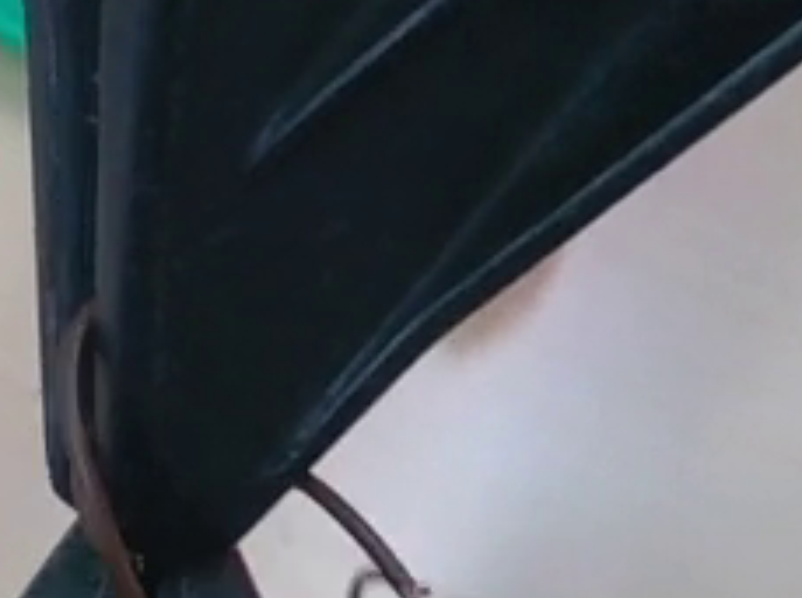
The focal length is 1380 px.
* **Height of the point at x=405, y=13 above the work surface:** 325 mm
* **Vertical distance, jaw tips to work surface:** 264 mm
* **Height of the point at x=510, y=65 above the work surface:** 319 mm
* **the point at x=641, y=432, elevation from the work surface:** 0 mm
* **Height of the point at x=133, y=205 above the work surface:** 323 mm
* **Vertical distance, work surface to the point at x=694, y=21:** 318 mm
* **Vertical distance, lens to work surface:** 406 mm
